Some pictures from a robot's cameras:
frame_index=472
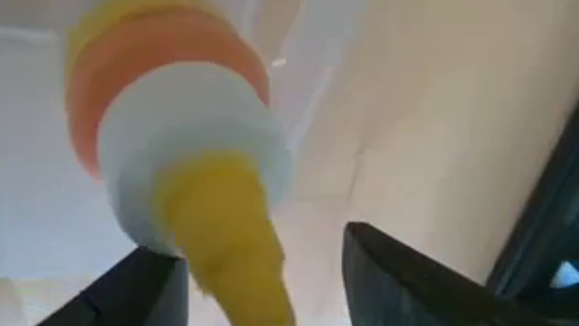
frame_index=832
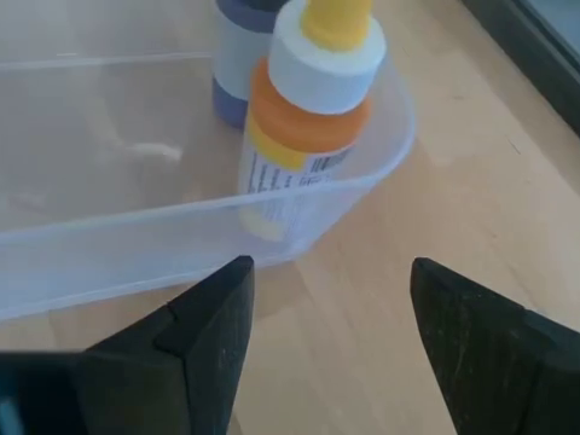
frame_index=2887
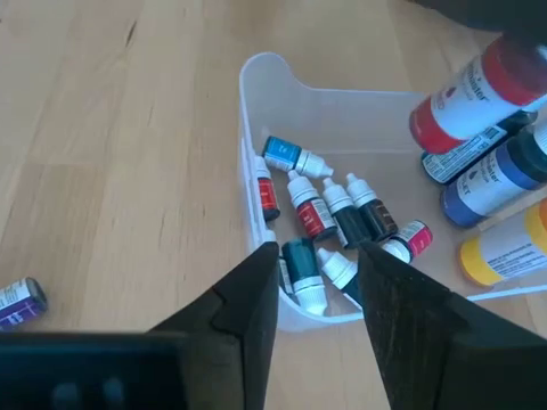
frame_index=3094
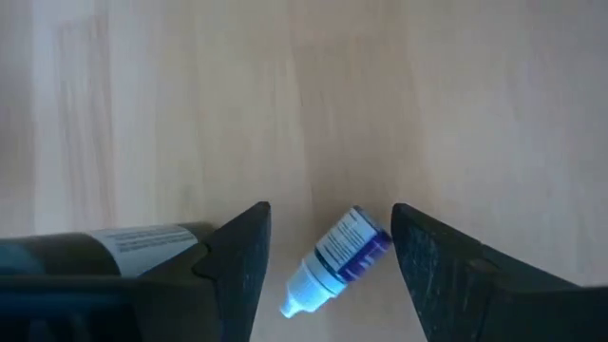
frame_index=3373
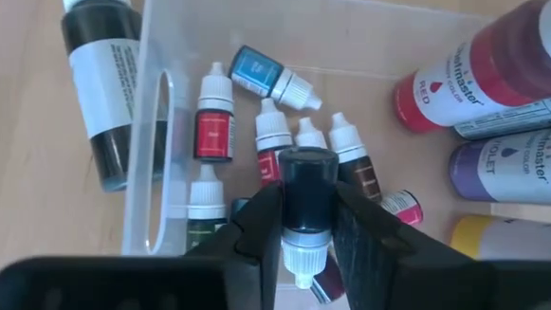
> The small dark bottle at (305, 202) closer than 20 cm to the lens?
yep
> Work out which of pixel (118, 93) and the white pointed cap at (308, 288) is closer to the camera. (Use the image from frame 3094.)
the white pointed cap at (308, 288)
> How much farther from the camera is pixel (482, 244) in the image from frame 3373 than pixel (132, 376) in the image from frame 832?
11.4 cm
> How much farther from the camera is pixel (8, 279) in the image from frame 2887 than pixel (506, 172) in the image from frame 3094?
8.4 cm
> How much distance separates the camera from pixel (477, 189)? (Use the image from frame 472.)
27.2 cm
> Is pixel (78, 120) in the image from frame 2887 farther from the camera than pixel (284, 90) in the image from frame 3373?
yep
